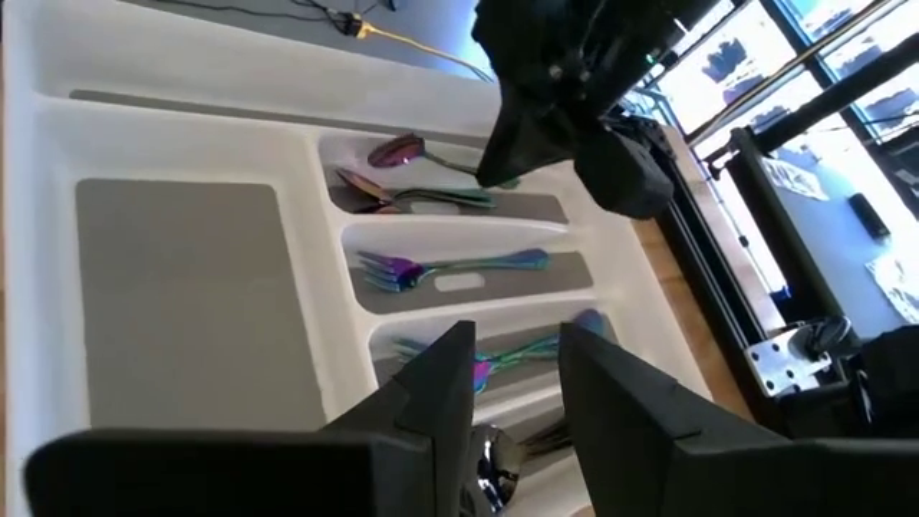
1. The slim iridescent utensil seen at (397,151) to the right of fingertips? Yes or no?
no
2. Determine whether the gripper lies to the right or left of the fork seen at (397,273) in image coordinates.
right
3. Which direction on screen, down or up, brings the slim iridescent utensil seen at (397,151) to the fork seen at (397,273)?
down
